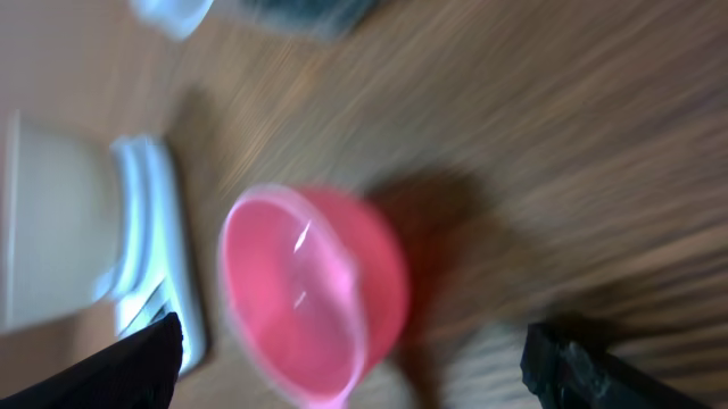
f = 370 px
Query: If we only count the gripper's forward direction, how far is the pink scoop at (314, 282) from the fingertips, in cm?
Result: 5.3
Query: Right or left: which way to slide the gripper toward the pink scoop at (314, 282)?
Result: left
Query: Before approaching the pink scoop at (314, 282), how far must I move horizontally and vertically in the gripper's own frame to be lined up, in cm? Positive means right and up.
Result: (-1.9, -2.1)
